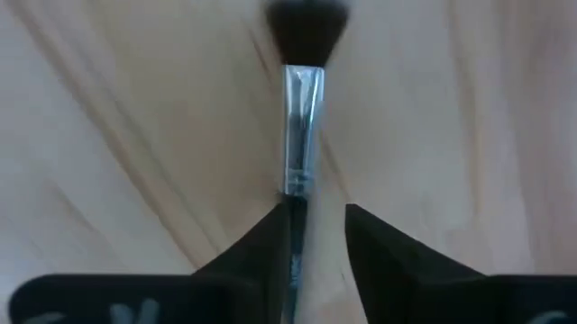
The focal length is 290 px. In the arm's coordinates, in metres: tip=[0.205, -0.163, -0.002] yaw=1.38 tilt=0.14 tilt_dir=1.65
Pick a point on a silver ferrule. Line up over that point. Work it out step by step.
Silver ferrule: at (302, 108)
Spot straight below the gripper: (312, 201)
Offset right in the image: about -0.005 m
Offset up in the image: about 0.038 m
Image right, in the arm's axes = (cos(yaw), sin(yaw)) = (cos(1.38), sin(1.38)) = (0.190, 0.982)
Image up, in the arm's axes = (-sin(yaw), cos(yaw)) = (-0.982, 0.190)
Move = offset right * image right + offset up * image up = -0.005 * (0.190, 0.982) + 0.038 * (-0.982, 0.190) = (-0.038, 0.002) m
Goal = tip + move = (0.205, -0.163) + (-0.038, 0.002) = (0.167, -0.161) m
Distance to move = sqrt((-0.038)^2 + 0.002^2) = 0.038 m
Already lined up (within 0.02 m)? 0.038 >= 0.02, so no
